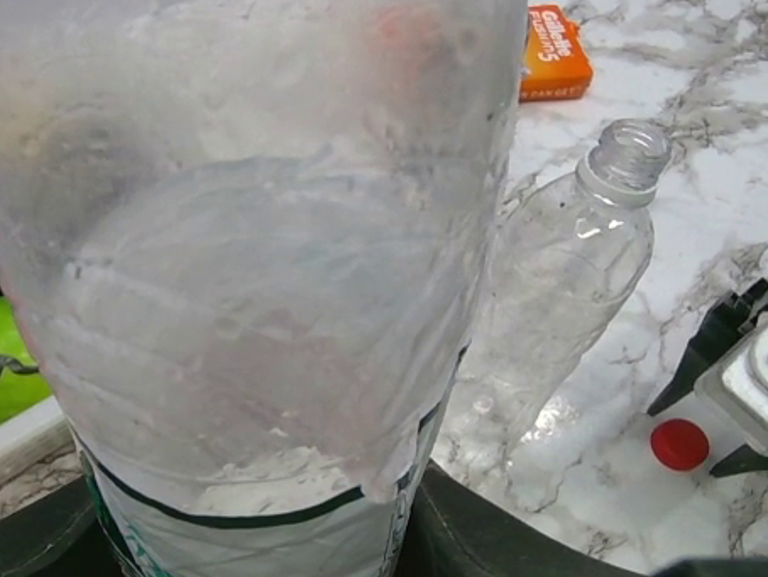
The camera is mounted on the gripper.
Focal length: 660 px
Along the camera's viewing axis, the orange snack pack at (559, 71) is 56.2 centimeters out.
To grasp the red cap at (679, 444), the gripper must open about 3.2 centimeters.
Of the red cap at (679, 444) and the bottle at (570, 256), the one nearer the lens is the bottle.
